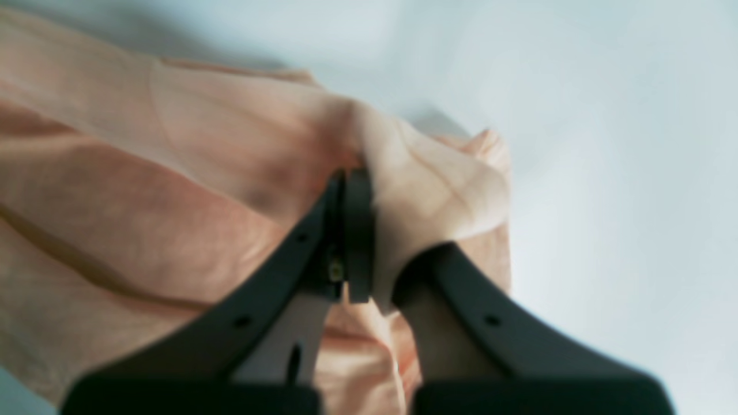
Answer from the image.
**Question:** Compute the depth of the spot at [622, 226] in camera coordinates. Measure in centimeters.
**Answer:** about 25.7cm

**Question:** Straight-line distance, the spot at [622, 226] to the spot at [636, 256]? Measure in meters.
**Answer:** about 0.029m

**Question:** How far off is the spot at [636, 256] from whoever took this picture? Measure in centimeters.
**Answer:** about 25.9cm

